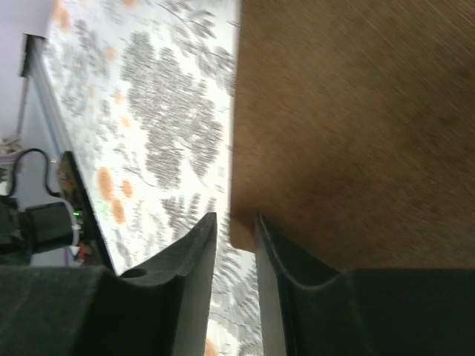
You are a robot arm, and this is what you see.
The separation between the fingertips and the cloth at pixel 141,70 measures 7 in.
